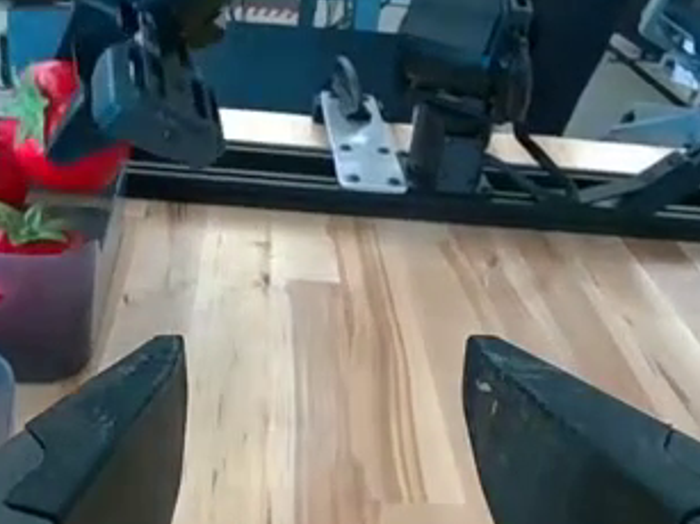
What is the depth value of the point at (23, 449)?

About 2.6 inches

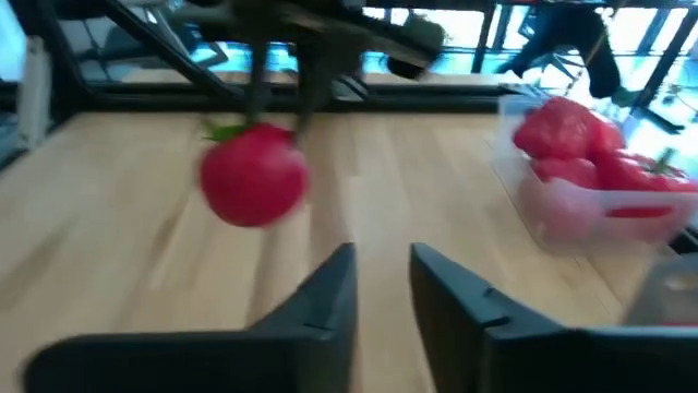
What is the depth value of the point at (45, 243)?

About 12.9 inches

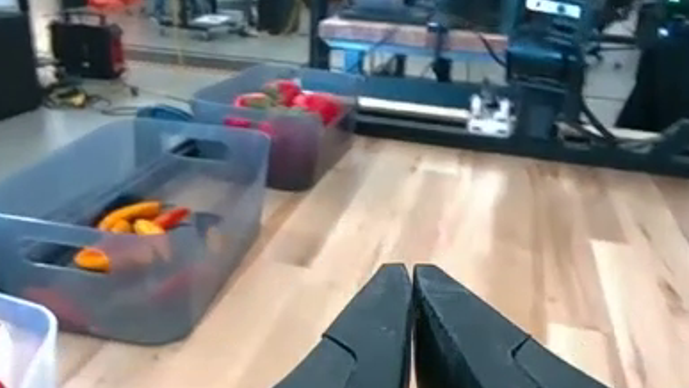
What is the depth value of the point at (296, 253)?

About 18.4 inches

